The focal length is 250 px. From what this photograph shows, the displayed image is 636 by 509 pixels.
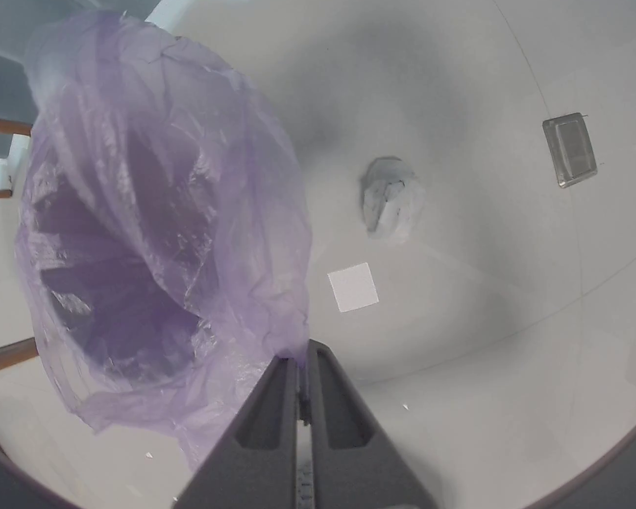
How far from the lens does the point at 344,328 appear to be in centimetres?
40.2

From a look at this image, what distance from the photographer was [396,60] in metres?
0.32

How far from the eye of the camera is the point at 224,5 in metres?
0.30

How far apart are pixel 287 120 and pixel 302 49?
124 mm

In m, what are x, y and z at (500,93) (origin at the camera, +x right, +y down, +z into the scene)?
(0.297, -0.246, 0.305)

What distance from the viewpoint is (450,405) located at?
16.15 inches

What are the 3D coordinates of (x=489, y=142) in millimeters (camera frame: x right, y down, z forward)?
(270, -165, 327)

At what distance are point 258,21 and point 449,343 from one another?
2.048 ft

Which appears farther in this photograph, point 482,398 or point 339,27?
point 482,398

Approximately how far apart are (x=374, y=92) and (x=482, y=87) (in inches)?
7.18

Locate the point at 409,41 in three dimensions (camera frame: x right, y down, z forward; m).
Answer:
(0.150, -0.331, 0.307)

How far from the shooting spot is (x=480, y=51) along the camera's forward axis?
293 mm

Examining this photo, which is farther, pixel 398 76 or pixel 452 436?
pixel 452 436

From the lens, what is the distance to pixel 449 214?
35.6 centimetres

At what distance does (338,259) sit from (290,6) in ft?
1.41

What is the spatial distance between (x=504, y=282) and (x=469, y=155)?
0.696 feet

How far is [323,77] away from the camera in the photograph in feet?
1.09

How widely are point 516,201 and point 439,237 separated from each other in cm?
14.5

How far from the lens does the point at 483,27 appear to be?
0.917ft

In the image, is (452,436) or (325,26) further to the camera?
(452,436)

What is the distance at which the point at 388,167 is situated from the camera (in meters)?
0.32
